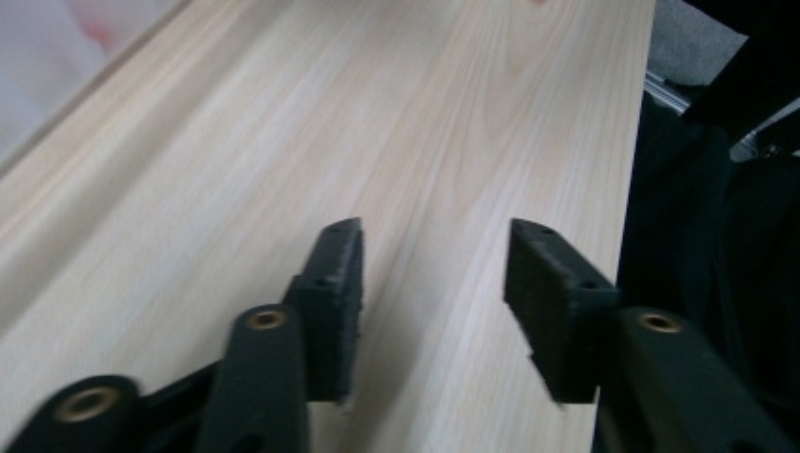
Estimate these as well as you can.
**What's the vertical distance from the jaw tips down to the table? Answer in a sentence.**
The fingertips are 32 millimetres off the table.

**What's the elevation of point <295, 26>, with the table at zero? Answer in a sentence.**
Measured up from the table, point <295, 26> is at 0 millimetres.

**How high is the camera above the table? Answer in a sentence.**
The lens's height over the table is 134 millimetres.

